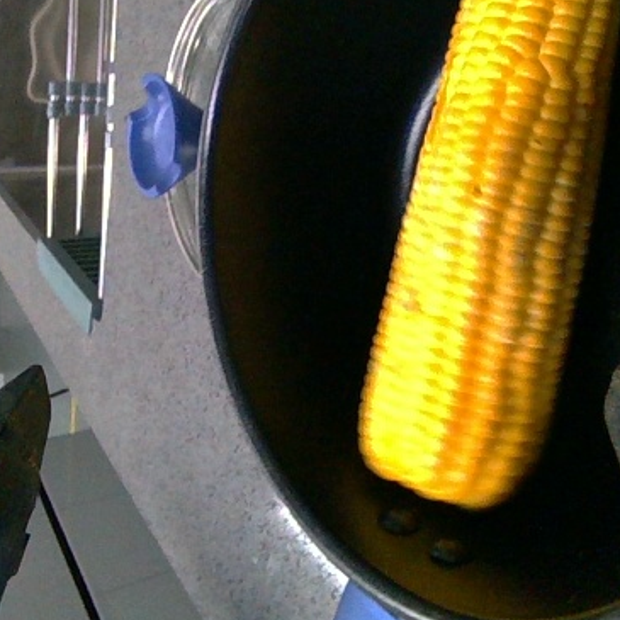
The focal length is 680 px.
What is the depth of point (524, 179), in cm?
17.0
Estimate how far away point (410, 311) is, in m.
0.190
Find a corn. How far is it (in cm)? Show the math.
Pixel: (473, 328)
Opposite edges: (411, 189), (587, 228)
Size in pixels = sqrt((587 - 411)^2 + (228 - 189)^2) = 180 px
True size: about 4.6 cm
Depth = focal length * true size / size in pixels = 680 * 4.6 / 180 = 17.4 cm
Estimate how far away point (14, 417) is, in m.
0.086
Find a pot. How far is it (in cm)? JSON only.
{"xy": [342, 22], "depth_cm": 21.8}
